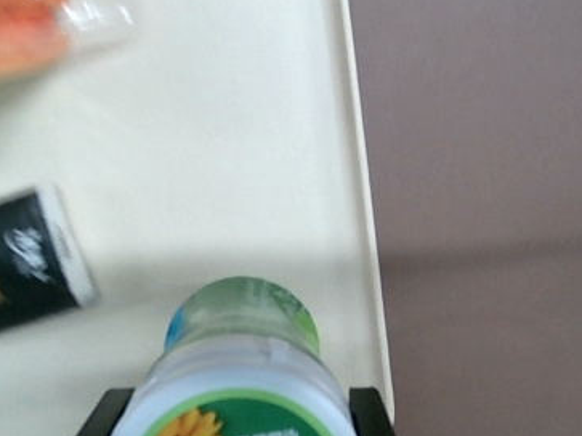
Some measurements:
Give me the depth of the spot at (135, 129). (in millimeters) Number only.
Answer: 274
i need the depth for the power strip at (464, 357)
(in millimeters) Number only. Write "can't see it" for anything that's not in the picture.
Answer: can't see it
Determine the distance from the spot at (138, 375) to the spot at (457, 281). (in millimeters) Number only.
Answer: 155
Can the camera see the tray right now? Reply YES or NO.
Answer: YES
